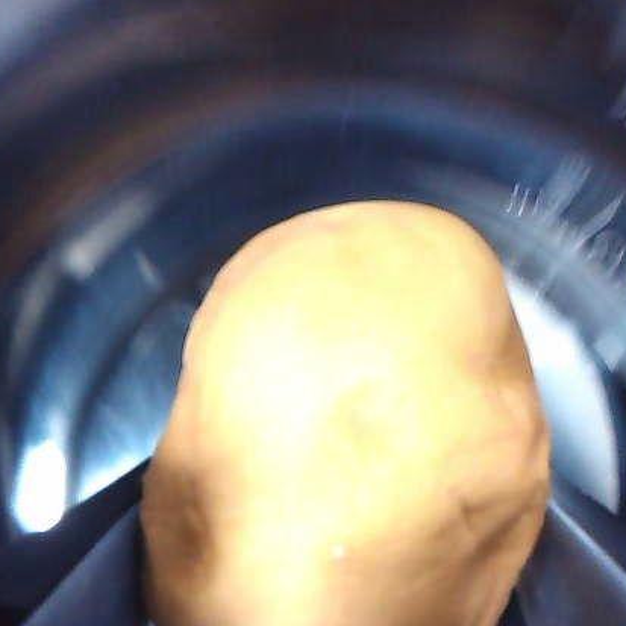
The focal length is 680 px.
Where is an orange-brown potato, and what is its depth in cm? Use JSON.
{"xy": [349, 428], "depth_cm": 8.9}
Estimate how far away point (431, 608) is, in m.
0.09
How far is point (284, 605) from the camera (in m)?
0.09
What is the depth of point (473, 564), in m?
0.09
